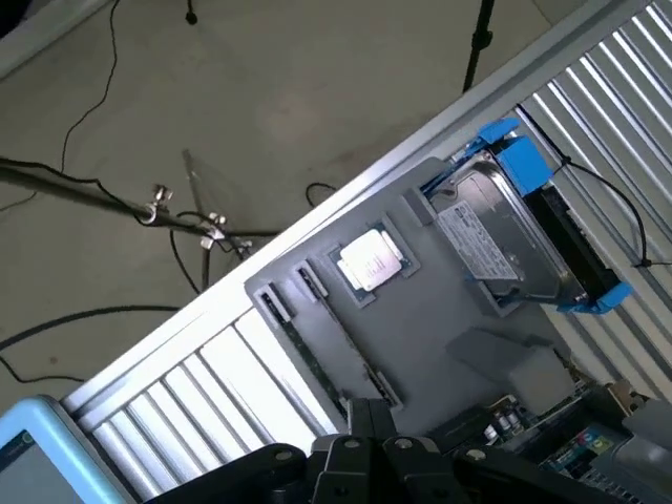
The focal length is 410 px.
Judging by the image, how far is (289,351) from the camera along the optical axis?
0.358 metres

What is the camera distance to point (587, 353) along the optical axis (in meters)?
0.367

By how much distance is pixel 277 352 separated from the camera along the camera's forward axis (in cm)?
36.6

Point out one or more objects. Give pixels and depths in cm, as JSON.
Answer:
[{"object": "hard drive", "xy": [509, 232], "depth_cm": 23.7}, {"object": "grey tray", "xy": [441, 316], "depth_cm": 35.9}, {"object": "CPU", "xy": [368, 261], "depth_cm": 34.6}, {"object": "ram", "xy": [313, 364], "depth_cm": 34.3}]

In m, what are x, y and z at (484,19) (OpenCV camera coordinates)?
(0.279, -0.443, 0.763)

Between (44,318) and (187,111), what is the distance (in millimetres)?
739

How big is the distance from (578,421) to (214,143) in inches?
45.25

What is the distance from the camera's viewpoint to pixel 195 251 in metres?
1.203

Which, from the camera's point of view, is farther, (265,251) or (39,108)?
(39,108)

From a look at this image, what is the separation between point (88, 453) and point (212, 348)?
0.407 ft

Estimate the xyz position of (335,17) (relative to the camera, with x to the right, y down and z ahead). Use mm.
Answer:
(1, -739, 1264)

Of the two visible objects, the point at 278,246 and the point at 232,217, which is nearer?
the point at 278,246

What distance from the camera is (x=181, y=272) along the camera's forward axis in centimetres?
120.1

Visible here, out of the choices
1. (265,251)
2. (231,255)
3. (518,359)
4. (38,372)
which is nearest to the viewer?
(518,359)

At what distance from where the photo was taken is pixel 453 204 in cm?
28.7

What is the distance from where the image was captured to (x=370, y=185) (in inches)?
14.64

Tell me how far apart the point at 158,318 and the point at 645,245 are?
1.159 meters

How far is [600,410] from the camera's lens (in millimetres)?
335
